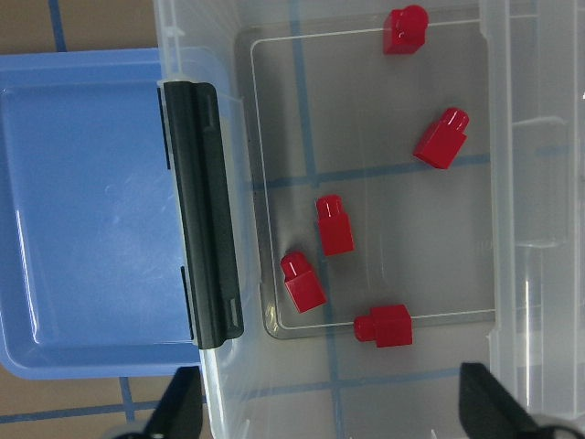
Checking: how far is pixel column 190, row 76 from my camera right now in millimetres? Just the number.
281

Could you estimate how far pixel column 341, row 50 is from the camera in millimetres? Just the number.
423

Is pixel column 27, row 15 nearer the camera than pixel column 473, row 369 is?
no

